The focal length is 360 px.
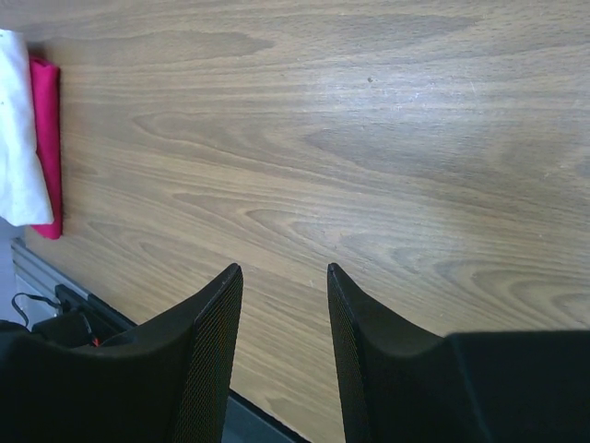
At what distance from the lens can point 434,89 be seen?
7.94 inches

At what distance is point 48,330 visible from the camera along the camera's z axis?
470 mm

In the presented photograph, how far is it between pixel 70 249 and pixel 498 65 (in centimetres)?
56.5

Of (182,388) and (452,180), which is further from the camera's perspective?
(452,180)

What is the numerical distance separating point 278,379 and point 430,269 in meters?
0.175

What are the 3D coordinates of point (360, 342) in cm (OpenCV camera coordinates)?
(1.3, 2.4, 7.2)

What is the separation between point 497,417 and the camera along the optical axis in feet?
0.097

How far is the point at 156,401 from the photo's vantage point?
6.1 centimetres

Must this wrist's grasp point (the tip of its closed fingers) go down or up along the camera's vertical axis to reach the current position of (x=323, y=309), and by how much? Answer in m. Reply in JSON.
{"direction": "down", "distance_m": 0.046}

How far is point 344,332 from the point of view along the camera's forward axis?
96 mm

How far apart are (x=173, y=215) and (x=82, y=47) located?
232 mm

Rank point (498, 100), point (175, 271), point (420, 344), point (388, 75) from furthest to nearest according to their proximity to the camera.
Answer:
1. point (175, 271)
2. point (388, 75)
3. point (498, 100)
4. point (420, 344)

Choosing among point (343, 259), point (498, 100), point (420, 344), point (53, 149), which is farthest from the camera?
point (53, 149)

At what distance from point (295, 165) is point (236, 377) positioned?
21.8 cm

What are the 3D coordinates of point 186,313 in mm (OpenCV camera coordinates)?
(-29, 23, 93)

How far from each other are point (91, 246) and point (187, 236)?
212 mm

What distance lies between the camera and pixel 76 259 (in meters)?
0.520

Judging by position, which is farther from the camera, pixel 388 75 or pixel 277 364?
pixel 277 364

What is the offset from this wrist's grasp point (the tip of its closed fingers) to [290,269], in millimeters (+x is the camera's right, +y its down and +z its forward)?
(1, 16, 137)

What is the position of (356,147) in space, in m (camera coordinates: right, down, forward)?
(0.038, -0.050, 0.236)

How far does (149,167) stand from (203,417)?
329 mm

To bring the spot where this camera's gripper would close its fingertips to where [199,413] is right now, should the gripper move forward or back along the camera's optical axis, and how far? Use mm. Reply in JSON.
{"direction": "back", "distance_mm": 63}

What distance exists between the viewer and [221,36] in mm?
285

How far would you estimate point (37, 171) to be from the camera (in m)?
0.464

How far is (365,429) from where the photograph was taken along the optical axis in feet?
0.232

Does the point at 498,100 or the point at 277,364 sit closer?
the point at 498,100

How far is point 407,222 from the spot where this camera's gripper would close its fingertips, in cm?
10.8
